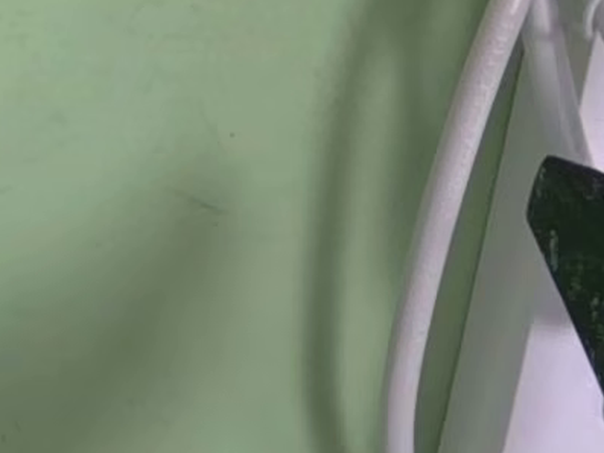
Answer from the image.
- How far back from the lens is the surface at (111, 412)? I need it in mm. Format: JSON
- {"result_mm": 203}
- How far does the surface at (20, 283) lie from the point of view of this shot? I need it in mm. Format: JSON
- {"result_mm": 197}
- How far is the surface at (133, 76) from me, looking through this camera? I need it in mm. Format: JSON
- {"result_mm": 197}
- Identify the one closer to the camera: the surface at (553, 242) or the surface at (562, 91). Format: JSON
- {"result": "surface at (553, 242)"}
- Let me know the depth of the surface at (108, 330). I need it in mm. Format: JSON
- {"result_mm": 201}
